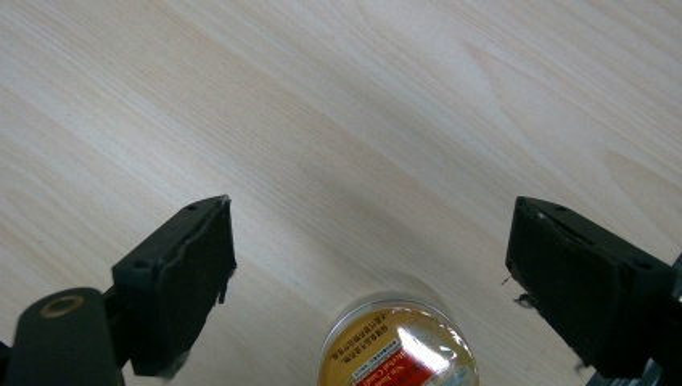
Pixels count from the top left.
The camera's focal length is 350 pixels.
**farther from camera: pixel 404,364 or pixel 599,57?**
The more distant is pixel 599,57.

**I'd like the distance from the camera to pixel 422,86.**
I'd estimate 6.8 inches.

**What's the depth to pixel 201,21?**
I'd estimate 6.9 inches.

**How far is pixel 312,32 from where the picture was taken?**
Pixel 312,32 sits about 6.8 inches away.

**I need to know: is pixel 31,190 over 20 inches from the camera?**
no

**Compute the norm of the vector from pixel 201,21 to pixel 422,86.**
Roughly 4.5 inches in a straight line.

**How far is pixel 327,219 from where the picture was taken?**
Roughly 6.8 inches from the viewpoint.

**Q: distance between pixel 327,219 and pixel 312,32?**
approx 3.7 inches

